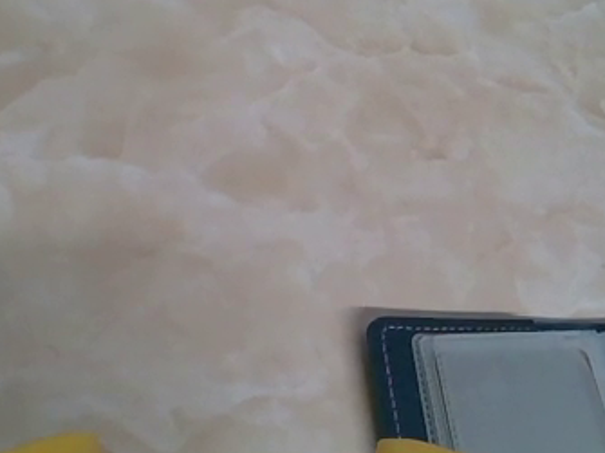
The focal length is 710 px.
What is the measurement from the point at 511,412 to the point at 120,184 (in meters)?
0.12

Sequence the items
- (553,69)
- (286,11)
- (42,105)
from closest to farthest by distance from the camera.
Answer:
(42,105), (286,11), (553,69)

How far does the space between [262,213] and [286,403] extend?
53 mm

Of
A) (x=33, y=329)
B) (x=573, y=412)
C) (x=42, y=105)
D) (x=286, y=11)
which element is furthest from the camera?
(x=286, y=11)

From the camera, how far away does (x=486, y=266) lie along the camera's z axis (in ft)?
0.75

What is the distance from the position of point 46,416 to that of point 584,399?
149mm

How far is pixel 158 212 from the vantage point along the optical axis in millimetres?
189

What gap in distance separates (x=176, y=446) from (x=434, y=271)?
9.6 cm

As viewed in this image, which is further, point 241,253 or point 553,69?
point 553,69

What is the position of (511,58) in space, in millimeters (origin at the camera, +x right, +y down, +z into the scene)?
(80, -64, 279)

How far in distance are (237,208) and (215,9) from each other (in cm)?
7.1

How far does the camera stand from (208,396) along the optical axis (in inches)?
6.86

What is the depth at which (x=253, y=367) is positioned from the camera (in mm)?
182

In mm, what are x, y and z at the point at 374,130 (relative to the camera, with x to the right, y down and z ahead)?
(23, -31, 234)

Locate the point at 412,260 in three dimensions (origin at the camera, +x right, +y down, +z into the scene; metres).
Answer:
(0.033, 0.010, 0.218)

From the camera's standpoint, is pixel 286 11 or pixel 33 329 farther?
pixel 286 11

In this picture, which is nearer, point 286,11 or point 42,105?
point 42,105

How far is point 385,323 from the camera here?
7.73 inches

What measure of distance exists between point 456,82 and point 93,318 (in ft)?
0.52

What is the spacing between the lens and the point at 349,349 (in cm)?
19.6

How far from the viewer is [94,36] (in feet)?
0.67

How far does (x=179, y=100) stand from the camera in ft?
0.68

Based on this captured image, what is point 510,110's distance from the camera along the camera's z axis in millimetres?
265
